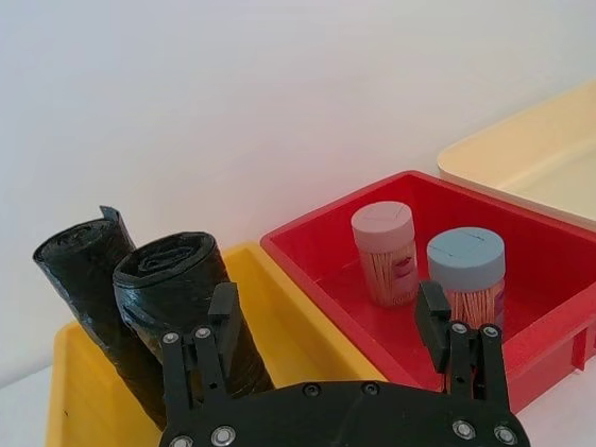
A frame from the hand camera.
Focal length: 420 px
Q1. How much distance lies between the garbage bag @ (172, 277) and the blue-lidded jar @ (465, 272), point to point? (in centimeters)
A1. around 17.0 centimeters

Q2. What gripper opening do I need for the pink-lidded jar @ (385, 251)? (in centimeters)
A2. around 4.5 centimeters

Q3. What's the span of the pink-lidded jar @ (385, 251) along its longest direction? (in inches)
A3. around 3.4 inches

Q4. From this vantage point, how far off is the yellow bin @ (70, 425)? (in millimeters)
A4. around 246 millimeters

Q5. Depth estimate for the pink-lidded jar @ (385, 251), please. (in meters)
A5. around 0.326 meters

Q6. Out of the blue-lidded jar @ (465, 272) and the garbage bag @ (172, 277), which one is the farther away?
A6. the blue-lidded jar

